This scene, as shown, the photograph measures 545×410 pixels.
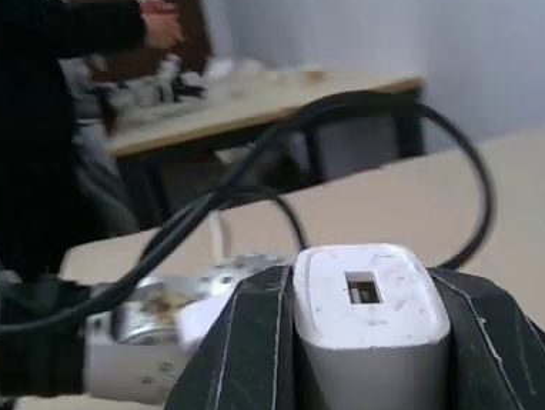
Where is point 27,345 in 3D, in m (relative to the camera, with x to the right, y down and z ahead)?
(-0.115, 0.066, 0.271)

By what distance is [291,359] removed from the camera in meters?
0.07

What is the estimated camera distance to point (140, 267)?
0.21 meters

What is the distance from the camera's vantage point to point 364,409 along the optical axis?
7.5 cm

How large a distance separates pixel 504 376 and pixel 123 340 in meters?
0.24

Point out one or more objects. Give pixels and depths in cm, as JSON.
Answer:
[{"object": "white charger", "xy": [370, 360], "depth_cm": 7.2}]

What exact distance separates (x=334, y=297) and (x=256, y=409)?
26 millimetres

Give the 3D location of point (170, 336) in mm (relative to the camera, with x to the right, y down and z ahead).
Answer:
(-49, 64, 275)

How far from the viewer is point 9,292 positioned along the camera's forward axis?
284 mm

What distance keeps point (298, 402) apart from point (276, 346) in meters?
0.02

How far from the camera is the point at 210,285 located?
0.29m

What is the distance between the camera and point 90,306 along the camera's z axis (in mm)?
236

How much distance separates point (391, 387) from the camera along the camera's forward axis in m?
0.07

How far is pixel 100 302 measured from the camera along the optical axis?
9.16 inches
